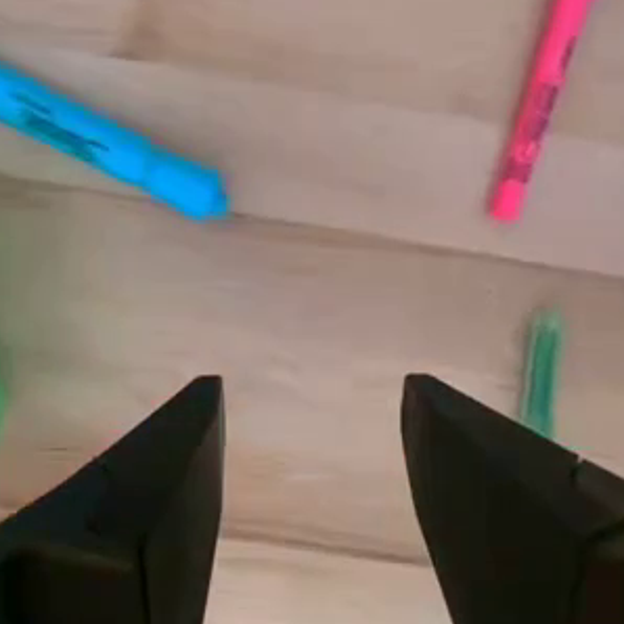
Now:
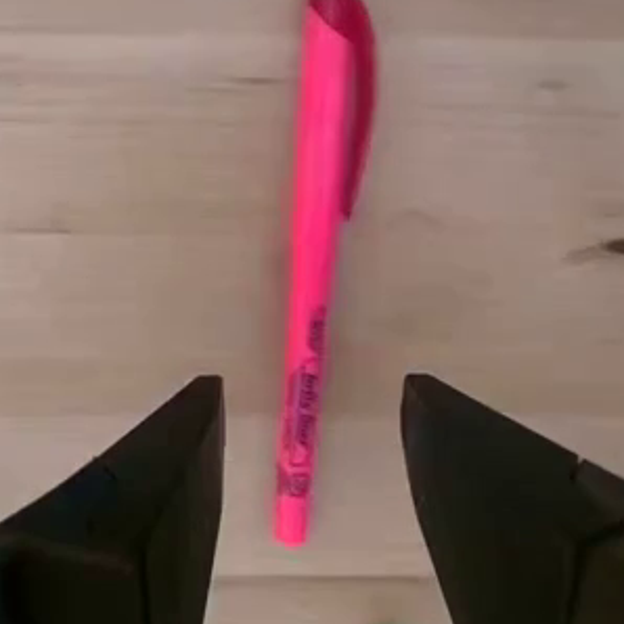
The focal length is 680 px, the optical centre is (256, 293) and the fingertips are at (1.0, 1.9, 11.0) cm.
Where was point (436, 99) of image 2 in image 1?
out of view
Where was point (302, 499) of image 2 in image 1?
[524, 186]
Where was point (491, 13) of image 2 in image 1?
out of view
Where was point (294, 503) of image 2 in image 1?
[517, 188]
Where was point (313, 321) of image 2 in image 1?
[567, 47]
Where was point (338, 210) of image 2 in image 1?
out of view
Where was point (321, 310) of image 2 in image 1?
[573, 40]
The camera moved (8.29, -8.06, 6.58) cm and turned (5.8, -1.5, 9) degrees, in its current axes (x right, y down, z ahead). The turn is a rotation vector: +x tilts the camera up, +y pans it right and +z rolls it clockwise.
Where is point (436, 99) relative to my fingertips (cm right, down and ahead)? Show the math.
Match in image 1: out of view, so can't triangulate
Depth by eye ≈ 16.2 cm
Right of the camera = (x - centre x) * depth / focal length = (436 - 256) * 16.2 / 680 = 4.3 cm
Down from the camera = (y - centre y) * depth / focal length = (99 - 293) * 16.2 / 680 = -4.6 cm
From the fingertips = (right, down, depth) - fingertips = (4.3, -4.6, 16.2) - (1.0, 1.9, 11.0) = (3.3, -6.5, 5.2) cm
Between the fingers? no
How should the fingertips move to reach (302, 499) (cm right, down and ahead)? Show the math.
Match in image 1: (524, 186)
Lens distortion: small
Corrected for the turn = (524, 186) rotated by (-5.8, 1.5, -9) degrees = (526, 213)
Disparity in y = 213 - 499 = -286 px
Pixels from centre = 213 - 293 = -80 px
Depth = (focal length * move down - pixels from centre * move ahead) / disparity = (680 * (-8.06) - (-80) * 6.58) / (-286) = (-5480.8 - (-526.4)) / (-286) = -4954.4 / (-286) = 17.3 cm
Right of the camera = (x - centre x) * depth / focal length = (302 - 256) * 17.3 / 680 = 1.2 cm
Down from the camera = (y - centre y) * depth / focal length = (499 - 293) * 17.3 / 680 = 5.2 cm
From the fingertips = (right, down, depth) - fingertips = (1.2, 5.2, 17.3) - (1.0, 1.9, 11.0) = (0.2, 3.3, 6.3) cm
Between the fingers? no
